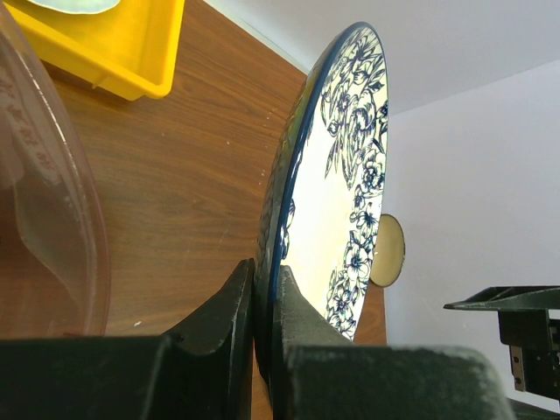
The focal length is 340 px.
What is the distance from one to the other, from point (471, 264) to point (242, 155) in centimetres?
60.4

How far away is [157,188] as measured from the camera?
0.42 m

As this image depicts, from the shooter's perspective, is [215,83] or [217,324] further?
[215,83]

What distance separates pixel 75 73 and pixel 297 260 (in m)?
0.33

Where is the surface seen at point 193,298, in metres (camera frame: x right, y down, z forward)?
(-0.118, 0.111, 0.439)

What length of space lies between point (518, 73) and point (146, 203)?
2.837 ft

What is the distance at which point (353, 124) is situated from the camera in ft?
0.70

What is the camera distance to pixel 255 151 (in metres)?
0.57

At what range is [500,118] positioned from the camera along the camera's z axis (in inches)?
31.52

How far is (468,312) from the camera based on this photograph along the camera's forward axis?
78.8cm

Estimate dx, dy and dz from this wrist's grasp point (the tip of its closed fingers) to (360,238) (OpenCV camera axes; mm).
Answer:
(65, -5, 112)

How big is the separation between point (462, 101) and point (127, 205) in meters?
0.84

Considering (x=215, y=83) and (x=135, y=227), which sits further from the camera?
(x=215, y=83)

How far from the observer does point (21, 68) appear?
19.5 cm

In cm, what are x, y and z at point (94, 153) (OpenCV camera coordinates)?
(-20.9, -6.5, 36.8)

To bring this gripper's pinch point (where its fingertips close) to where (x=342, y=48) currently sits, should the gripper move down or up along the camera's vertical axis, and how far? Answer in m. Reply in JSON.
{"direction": "up", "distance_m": 0.095}

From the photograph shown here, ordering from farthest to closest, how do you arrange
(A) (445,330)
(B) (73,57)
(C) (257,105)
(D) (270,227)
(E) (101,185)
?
(A) (445,330) → (C) (257,105) → (E) (101,185) → (B) (73,57) → (D) (270,227)

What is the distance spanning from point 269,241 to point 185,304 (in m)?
0.36

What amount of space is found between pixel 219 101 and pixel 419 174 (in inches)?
23.85

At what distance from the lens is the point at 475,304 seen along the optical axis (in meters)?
0.33

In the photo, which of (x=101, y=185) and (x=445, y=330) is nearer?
(x=101, y=185)

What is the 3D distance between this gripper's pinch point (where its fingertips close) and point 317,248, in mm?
64

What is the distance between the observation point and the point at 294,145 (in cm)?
10.8

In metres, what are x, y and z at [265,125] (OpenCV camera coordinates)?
(-0.035, -0.152, 0.596)

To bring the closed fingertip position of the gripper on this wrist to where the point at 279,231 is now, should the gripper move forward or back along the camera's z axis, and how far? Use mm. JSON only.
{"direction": "back", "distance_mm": 42}

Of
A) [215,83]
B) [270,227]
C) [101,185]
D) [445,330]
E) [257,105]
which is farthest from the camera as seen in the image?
[445,330]

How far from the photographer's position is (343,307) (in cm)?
25.0
